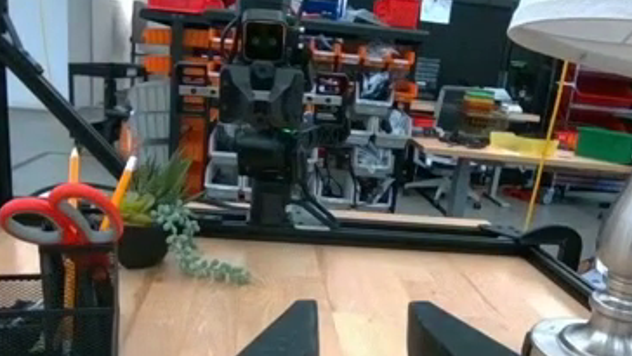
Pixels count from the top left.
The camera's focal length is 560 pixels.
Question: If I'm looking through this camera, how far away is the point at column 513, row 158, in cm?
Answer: 228.6 cm

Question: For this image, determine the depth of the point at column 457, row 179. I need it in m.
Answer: 2.682 m

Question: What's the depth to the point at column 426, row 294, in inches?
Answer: 24.6 in

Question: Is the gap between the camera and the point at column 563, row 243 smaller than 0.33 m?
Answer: No

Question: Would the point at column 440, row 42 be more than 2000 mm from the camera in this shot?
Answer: Yes

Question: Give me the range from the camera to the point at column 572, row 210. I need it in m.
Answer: 4.320 m

